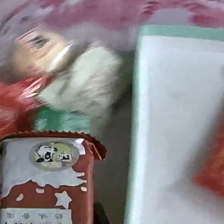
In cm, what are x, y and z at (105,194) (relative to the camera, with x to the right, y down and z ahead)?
(-0.3, 6.4, 19.7)

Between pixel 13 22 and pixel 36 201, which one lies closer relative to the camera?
pixel 36 201

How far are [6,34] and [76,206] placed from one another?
0.278 meters

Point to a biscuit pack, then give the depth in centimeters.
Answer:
(43,214), 9.4 centimeters

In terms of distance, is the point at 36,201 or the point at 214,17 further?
the point at 214,17

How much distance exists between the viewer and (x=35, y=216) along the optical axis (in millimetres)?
93

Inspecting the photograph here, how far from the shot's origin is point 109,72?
232 mm

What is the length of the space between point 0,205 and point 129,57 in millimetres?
208

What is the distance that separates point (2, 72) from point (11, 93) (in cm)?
4.1

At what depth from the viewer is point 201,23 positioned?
0.287 metres

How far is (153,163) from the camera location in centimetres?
20.6

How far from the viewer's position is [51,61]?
228 mm

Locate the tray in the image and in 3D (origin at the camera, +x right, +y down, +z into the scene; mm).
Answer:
(139, 138), at (21, 19, 192)

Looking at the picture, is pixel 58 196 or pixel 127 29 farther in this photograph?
pixel 127 29

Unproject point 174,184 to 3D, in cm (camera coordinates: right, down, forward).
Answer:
(5.2, 5.5, 19.6)

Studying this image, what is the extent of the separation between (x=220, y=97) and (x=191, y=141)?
57mm

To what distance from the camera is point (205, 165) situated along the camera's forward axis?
0.193m

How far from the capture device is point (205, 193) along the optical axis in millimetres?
190

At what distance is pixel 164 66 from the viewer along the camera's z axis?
0.837ft
